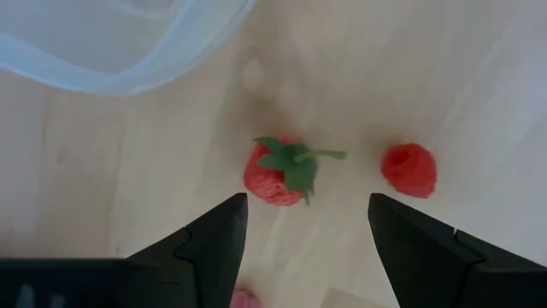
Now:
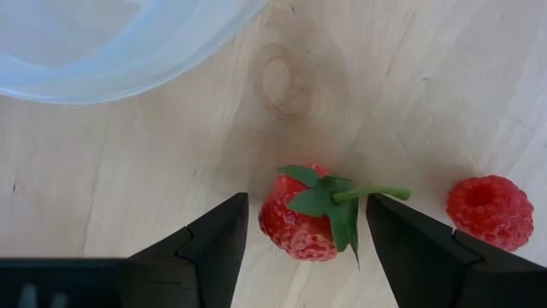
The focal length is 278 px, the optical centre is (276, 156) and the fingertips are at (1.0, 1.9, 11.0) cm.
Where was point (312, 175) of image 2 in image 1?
[279, 142]
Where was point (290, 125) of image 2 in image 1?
[265, 106]
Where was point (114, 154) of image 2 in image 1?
[132, 133]
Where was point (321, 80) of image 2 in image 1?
[287, 74]
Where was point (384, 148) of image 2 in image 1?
[334, 123]
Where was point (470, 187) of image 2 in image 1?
[394, 152]
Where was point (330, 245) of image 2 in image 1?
[290, 192]
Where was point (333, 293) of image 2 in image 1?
[300, 233]
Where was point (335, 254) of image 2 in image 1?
[297, 200]
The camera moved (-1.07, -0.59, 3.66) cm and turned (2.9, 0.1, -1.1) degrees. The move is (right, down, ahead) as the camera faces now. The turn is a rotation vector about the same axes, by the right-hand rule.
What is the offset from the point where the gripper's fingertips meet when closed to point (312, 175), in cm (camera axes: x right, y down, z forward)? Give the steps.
In image 1: (279, 142)
Lens distortion: small
Without the rotation = (279, 142) rotated by (-2.9, -0.1, 1.1) degrees = (279, 156)
Shift in x = 279 - 312 = -33 px
Pixels from centre = 279 - 276 = 3 px
Depth = (focal length * move right - pixels from centre * move ahead) / shift = (278 * (-1.07) - 3 * 3.66) / (-33) = (-297.46 - 10.98) / (-33) = -308.44 / (-33) = 9.3 cm
Right of the camera = (x - centre x) * depth / focal length = (312 - 276) * 9.3 / 278 = 1.2 cm
Down from the camera = (y - centre y) * depth / focal length = (175 - 156) * 9.3 / 278 = 0.6 cm
From the fingertips = (right, down, depth) - fingertips = (1.2, 0.6, 9.3) - (1.0, 1.9, 11.0) = (0.2, -1.3, -1.7) cm
Between the fingers? maybe
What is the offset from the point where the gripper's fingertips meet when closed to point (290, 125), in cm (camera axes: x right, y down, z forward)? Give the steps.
In image 1: (265, 106)
Lens distortion: small
Without the rotation = (265, 106) rotated by (-2.9, -0.1, 1.1) degrees = (265, 120)
Shift in x = 265 - 290 = -25 px
Pixels from centre = 265 - 276 = -11 px
Depth = (focal length * move right - pixels from centre * move ahead) / shift = (278 * (-1.07) - (-11) * 3.66) / (-25) = (-297.46 - (-40.26)) / (-25) = -257.2 / (-25) = 10.3 cm
Right of the camera = (x - centre x) * depth / focal length = (290 - 276) * 10.3 / 278 = 0.5 cm
Down from the camera = (y - centre y) * depth / focal length = (125 - 156) * 10.3 / 278 = -1.1 cm
From the fingertips = (right, down, depth) - fingertips = (0.5, -1.1, 10.3) - (1.0, 1.9, 11.0) = (-0.5, -3.0, -0.7) cm
Between the fingers? no
